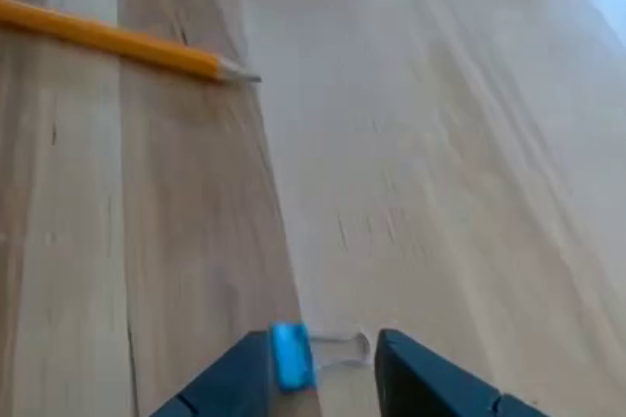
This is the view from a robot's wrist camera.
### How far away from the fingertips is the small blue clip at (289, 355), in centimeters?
1.7 centimeters

